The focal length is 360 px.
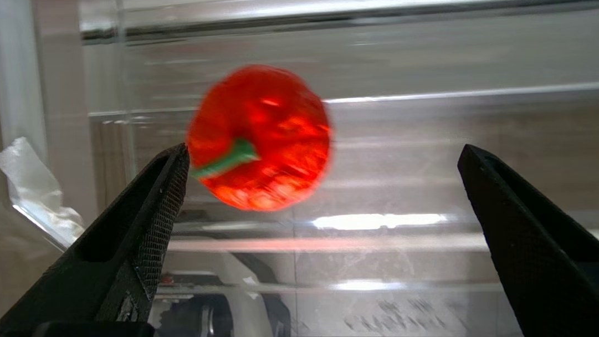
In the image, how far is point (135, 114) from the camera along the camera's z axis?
30.8cm

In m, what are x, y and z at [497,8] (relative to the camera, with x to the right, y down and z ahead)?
(0.151, -0.122, 0.273)

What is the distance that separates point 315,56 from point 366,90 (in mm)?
49

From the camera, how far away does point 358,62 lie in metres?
0.287

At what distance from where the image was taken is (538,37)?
10.73 inches

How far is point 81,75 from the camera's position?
0.302m

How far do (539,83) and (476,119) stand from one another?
0.171 feet

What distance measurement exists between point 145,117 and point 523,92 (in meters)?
0.308

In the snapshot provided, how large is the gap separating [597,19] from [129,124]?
377 millimetres

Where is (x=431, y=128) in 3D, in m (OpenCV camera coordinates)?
(0.108, -0.033, 0.296)

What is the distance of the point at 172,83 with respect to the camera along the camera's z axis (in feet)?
0.991

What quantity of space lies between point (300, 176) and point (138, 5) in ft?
0.584

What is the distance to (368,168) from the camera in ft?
1.012

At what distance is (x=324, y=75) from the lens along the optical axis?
0.290 metres

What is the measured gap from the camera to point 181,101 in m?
0.303

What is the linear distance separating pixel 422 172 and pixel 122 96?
0.262m

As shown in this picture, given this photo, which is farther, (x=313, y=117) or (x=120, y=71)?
(x=120, y=71)

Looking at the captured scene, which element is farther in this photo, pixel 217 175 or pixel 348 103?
pixel 348 103

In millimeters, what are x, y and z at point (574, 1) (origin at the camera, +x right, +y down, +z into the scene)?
(205, -124, 267)

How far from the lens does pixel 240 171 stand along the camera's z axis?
18.0 centimetres

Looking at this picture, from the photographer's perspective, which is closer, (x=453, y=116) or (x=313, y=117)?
(x=313, y=117)
